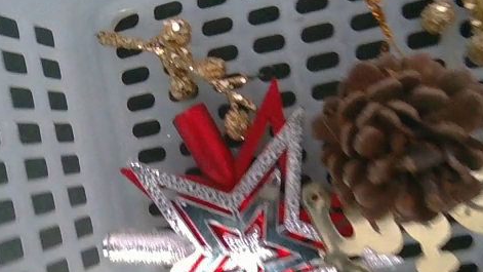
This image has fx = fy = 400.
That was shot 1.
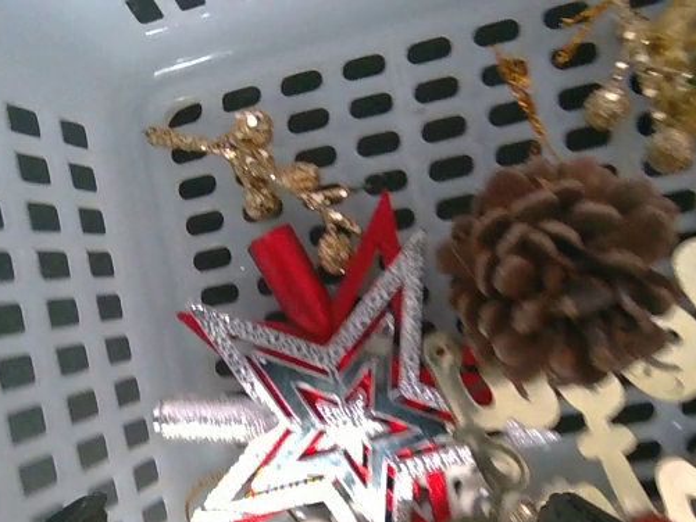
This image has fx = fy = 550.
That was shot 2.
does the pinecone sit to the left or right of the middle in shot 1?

right

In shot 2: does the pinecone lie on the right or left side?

right

